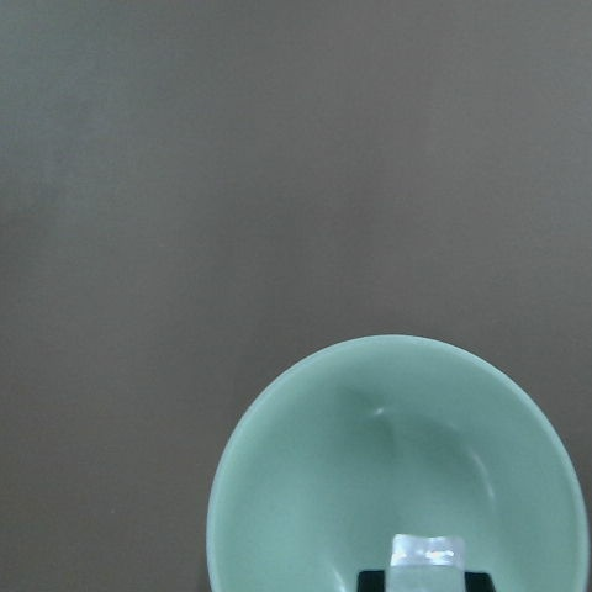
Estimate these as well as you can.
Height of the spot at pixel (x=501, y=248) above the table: 0.000 metres.
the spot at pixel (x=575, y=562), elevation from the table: 0.060 metres.
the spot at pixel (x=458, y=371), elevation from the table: 0.057 metres.
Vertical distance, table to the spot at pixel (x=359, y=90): 0.000 metres.
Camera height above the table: 0.271 metres.
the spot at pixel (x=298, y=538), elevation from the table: 0.021 metres.
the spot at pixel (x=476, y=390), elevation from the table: 0.053 metres.
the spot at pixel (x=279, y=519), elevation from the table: 0.030 metres.
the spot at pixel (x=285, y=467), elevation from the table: 0.033 metres.
